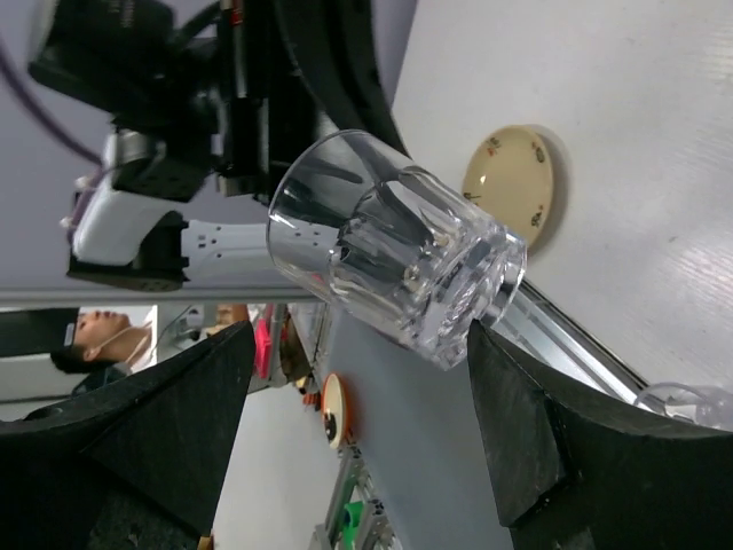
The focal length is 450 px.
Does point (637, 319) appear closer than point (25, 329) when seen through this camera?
Yes

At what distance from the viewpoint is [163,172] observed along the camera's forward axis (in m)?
0.299

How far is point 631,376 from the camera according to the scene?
0.381m

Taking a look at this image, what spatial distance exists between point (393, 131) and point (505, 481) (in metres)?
0.150

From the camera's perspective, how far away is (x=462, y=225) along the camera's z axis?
0.133 meters

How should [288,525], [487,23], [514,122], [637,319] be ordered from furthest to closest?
[288,525], [487,23], [514,122], [637,319]

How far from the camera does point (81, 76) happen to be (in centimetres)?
22.2

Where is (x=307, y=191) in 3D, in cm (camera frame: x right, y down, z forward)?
(-2.1, -2.5, 14.2)

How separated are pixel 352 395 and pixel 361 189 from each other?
854 mm

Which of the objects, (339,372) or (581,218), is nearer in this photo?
(581,218)

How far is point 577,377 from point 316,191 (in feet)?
1.235

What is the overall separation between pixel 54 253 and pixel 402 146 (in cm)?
75.4

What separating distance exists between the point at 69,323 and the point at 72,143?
38.5 cm

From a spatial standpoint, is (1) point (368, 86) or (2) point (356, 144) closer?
(2) point (356, 144)

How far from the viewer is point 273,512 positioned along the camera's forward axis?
2.444 metres

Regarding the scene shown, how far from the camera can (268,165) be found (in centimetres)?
20.5

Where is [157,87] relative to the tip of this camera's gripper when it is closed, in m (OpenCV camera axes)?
(-0.112, -0.118, 0.092)

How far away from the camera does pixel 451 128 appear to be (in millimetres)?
629

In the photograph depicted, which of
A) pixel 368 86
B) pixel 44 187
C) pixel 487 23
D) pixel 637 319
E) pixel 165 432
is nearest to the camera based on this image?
pixel 165 432

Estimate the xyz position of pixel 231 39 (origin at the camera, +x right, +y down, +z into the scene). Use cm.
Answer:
(-6.1, -10.0, 19.1)

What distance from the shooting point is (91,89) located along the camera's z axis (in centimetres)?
23.2

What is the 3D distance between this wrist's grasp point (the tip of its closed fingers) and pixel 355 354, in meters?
0.792

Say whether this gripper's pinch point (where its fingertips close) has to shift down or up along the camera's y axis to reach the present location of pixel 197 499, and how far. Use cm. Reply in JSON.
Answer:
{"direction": "down", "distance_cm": 3.4}

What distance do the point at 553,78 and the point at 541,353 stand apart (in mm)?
286

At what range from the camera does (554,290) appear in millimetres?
457

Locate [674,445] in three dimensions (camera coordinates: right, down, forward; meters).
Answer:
(0.030, 0.017, 0.045)

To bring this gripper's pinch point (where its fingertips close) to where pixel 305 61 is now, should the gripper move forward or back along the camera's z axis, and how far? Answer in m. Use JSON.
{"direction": "forward", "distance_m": 0.032}
